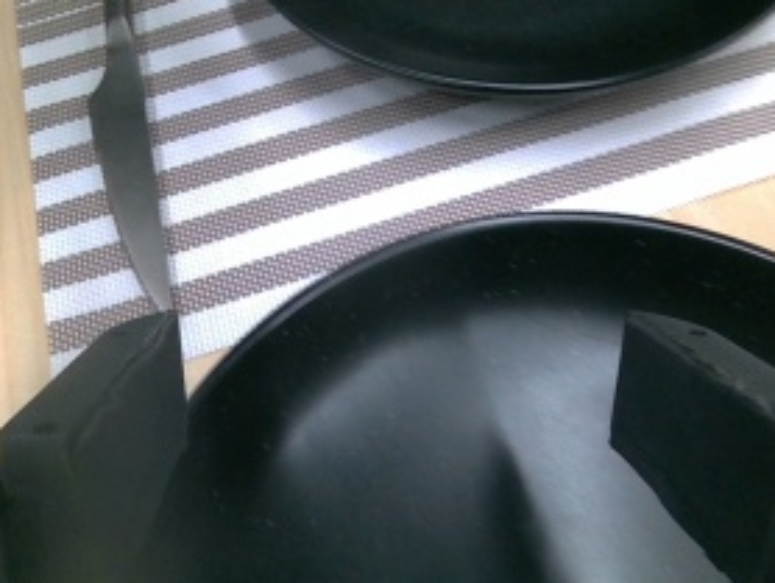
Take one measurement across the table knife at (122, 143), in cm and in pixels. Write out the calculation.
Actual size ≈ 2.0 cm
Edge pixels: (96, 147), (149, 140)
Size in pixels = √((149 − 96)² + (147 − 140)²) = 53 px
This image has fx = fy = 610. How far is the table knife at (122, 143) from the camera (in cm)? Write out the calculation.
Depth = focal length × actual size / size in pixels = 610 × 2.0 / 53 = 23.0 cm
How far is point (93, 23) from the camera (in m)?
0.24
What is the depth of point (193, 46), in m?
0.23
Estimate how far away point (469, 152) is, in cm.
20.5
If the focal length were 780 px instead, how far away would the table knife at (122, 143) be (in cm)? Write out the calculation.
Depth = focal length × actual size / size in pixels = 780 × 2.0 / 53 = 29.4 cm
